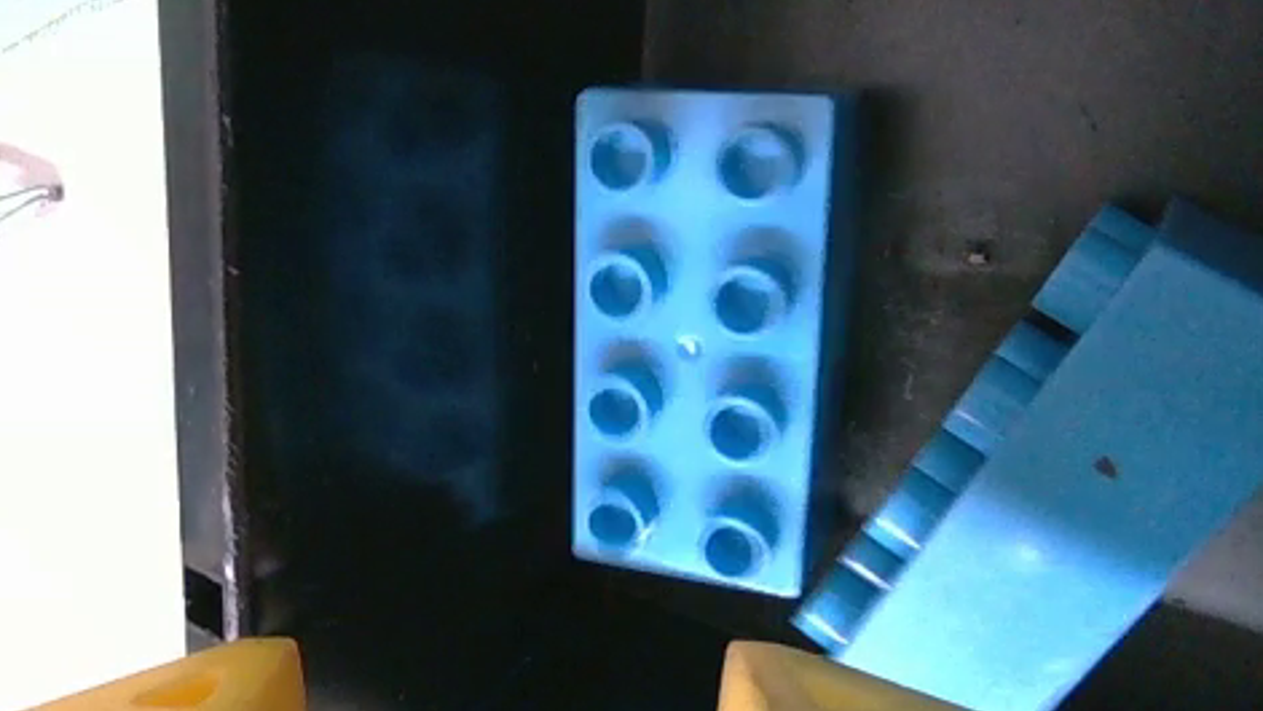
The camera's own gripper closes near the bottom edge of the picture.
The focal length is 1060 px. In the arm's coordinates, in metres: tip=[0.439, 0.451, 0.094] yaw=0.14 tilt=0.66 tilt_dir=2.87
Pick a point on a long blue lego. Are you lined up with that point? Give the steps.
Long blue lego: pixel (1183, 355)
Spot straight below the gripper: (724, 524)
Gap right in the image ≈ 0.046 m
Gap up in the image ≈ 0.030 m
Image right, in the arm's axes = (cos(yaw), sin(yaw)) = (cos(0.14), sin(0.14)) = (0.990, 0.140)
Image up, in the arm's axes = (-sin(yaw), cos(yaw)) = (-0.140, 0.990)
Move = gap right · image right + gap up · image up = 0.046 · (0.990, 0.140) + 0.030 · (-0.140, 0.990) = (0.041, 0.036) m
Target = tip + move = (0.439, 0.451) + (0.041, 0.036) = (0.480, 0.487) m
Length of the move = √(0.041² + 0.036²) = 0.055 m
Lined up (within 0.02 m)? 0.055 ≥ 0.02, so no
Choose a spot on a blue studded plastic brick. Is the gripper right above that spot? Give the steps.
Blue studded plastic brick: pixel (711, 258)
Spot straight below the gripper: (724, 524)
Gap right in the image ≈ -0.003 m
Gap up in the image ≈ 0.033 m
Image right, in the arm's axes = (cos(yaw), sin(yaw)) = (cos(0.14), sin(0.14)) = (0.990, 0.140)
Image up, in the arm's axes = (-sin(yaw), cos(yaw)) = (-0.140, 0.990)
Move = gap right · image right + gap up · image up = -0.003 · (0.990, 0.140) + 0.033 · (-0.140, 0.990) = (-0.008, 0.032) m
Target = tip + move = (0.439, 0.451) + (-0.008, 0.032) = (0.431, 0.483) m
Length of the move = √((-0.008)² + 0.032²) = 0.033 m
Lined up (within 0.02 m)? 0.033 ≥ 0.02, so no
